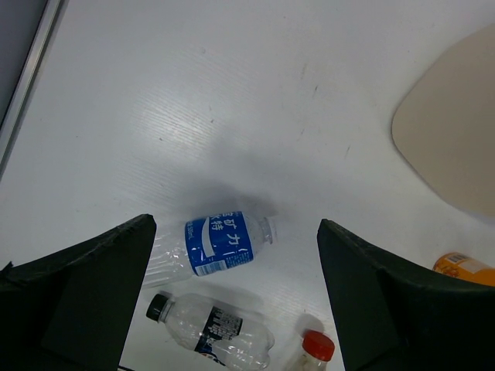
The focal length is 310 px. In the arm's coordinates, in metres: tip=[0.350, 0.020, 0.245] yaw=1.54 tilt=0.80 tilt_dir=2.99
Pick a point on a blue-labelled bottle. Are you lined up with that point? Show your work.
Blue-labelled bottle: at (217, 243)
Where the gripper would land if lowered vertically: (221, 184)
Error right in the image: about -0.005 m
Error up in the image: about -0.058 m
Image right, in the arm's axes = (cos(yaw), sin(yaw)) = (cos(1.54), sin(1.54)) = (0.031, 1.000)
Image up, in the arm's axes = (-sin(yaw), cos(yaw)) = (-1.000, 0.031)
Move = error right * image right + error up * image up = -0.005 * (0.031, 1.000) + (-0.058) * (-1.000, 0.031) = (0.058, -0.007) m
Goal = tip + move = (0.350, 0.020) + (0.058, -0.007) = (0.408, 0.013) m
Length of the move = sqrt(0.058^2 + (-0.007)^2) = 0.058 m
Lined up (within 0.02 m)? 0.058 >= 0.02, so no
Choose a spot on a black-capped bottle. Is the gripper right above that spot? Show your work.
Black-capped bottle: at (209, 328)
Where the gripper would land if lowered vertically: (221, 184)
Error right in the image: about -0.015 m
Error up in the image: about -0.163 m
Image right, in the arm's axes = (cos(yaw), sin(yaw)) = (cos(1.54), sin(1.54)) = (0.031, 1.000)
Image up, in the arm's axes = (-sin(yaw), cos(yaw)) = (-1.000, 0.031)
Move = error right * image right + error up * image up = -0.015 * (0.031, 1.000) + (-0.163) * (-1.000, 0.031) = (0.163, -0.020) m
Goal = tip + move = (0.350, 0.020) + (0.163, -0.020) = (0.513, 0.000) m
Length of the move = sqrt(0.163^2 + (-0.020)^2) = 0.164 m
Lined up (within 0.02 m)? 0.164 >= 0.02, so no
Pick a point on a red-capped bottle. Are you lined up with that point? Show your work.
Red-capped bottle: at (317, 345)
Where the gripper would land if lowered vertically: (221, 184)
Error right in the image: about 0.120 m
Error up in the image: about -0.204 m
Image right, in the arm's axes = (cos(yaw), sin(yaw)) = (cos(1.54), sin(1.54)) = (0.031, 1.000)
Image up, in the arm's axes = (-sin(yaw), cos(yaw)) = (-1.000, 0.031)
Move = error right * image right + error up * image up = 0.120 * (0.031, 1.000) + (-0.204) * (-1.000, 0.031) = (0.208, 0.114) m
Goal = tip + move = (0.350, 0.020) + (0.208, 0.114) = (0.558, 0.134) m
Length of the move = sqrt(0.208^2 + 0.114^2) = 0.237 m
Lined up (within 0.02 m)? 0.237 >= 0.02, so no
